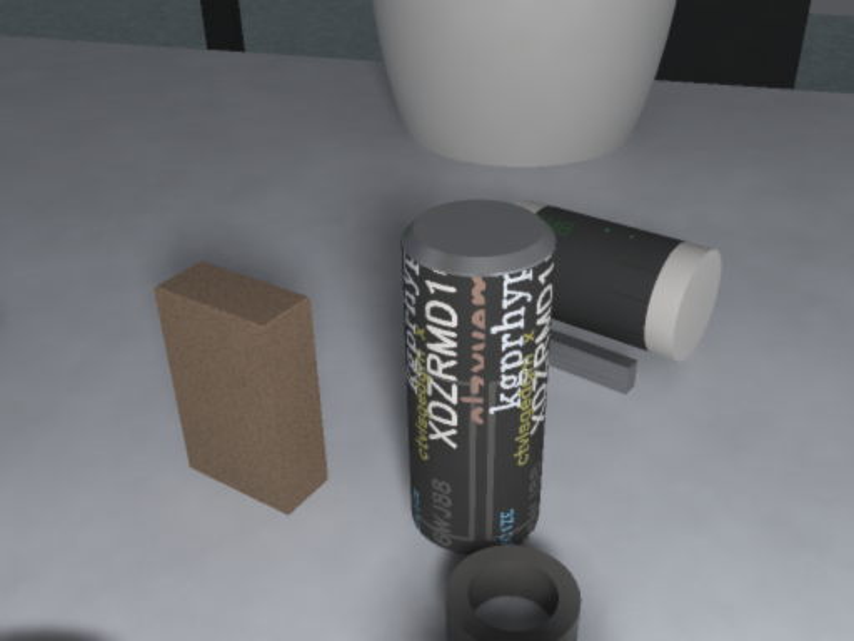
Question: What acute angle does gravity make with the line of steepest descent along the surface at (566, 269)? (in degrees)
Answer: 28

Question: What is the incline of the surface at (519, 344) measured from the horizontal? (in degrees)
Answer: 90

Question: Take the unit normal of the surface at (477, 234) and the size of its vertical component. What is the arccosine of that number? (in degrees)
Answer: 0

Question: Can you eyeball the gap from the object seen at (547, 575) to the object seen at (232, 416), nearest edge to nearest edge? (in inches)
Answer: 3.3

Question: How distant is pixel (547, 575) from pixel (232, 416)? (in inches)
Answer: 5.5

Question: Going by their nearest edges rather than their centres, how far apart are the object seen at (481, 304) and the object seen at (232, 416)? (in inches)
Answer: 1.6

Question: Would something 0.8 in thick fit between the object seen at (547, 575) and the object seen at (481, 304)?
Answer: No

